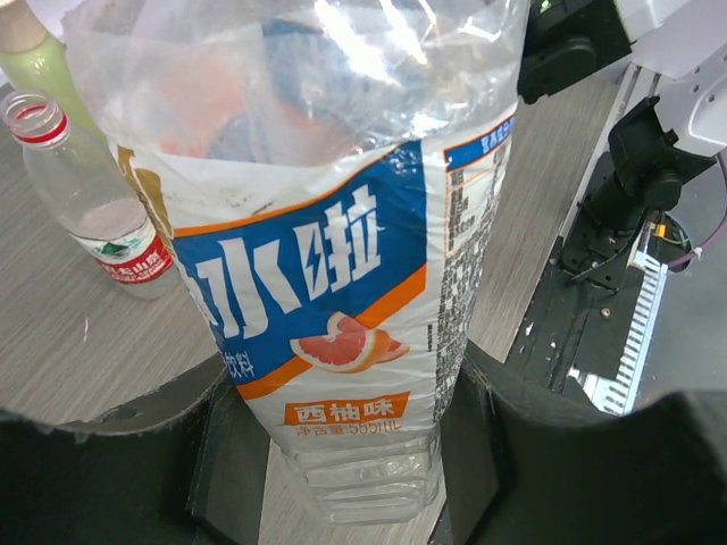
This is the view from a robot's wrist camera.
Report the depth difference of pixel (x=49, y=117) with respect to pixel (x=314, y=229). Looks like 0.206 meters.
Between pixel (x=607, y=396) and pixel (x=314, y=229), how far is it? 0.467 meters or so.
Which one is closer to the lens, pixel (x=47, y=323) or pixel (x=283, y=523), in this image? Pixel (x=283, y=523) is nearer the lens.
